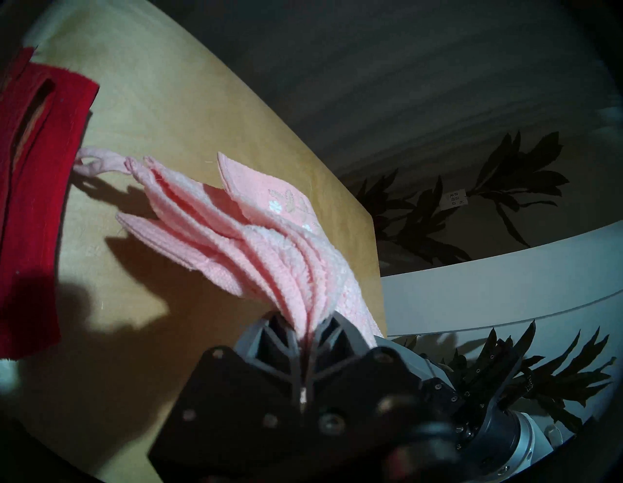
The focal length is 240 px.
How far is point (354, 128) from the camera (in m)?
1.013
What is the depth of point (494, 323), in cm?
62.0
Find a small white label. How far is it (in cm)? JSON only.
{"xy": [455, 198], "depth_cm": 105.5}
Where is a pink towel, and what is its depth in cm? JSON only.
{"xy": [254, 235], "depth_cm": 12.1}
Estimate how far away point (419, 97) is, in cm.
86.3
